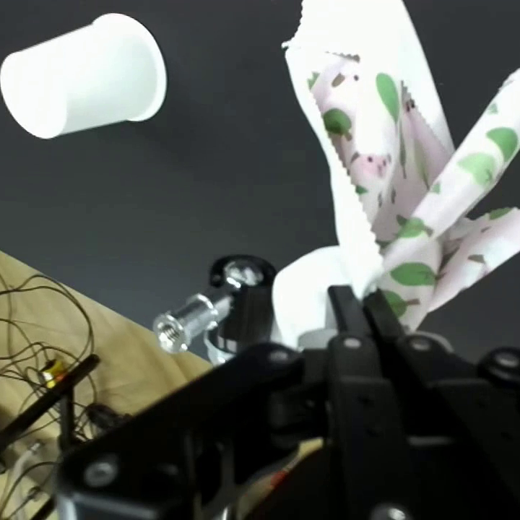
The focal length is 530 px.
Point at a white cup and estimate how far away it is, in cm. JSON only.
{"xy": [81, 81], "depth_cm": 39.4}
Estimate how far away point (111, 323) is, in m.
1.927
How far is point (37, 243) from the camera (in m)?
0.652
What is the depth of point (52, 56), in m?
0.386
